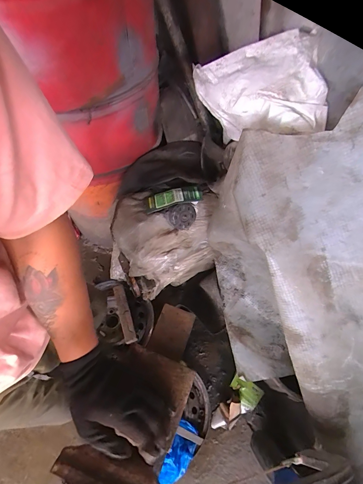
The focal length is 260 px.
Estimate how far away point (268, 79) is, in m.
0.679
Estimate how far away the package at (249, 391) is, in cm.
116.7
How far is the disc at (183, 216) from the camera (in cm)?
95.9
